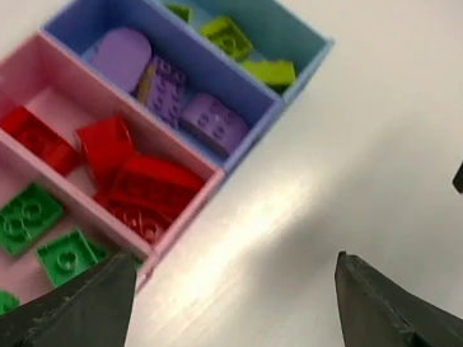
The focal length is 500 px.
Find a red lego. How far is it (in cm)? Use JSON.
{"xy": [19, 123], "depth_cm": 37.0}
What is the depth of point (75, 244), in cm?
33.6
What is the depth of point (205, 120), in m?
0.410
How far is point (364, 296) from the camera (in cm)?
11.4
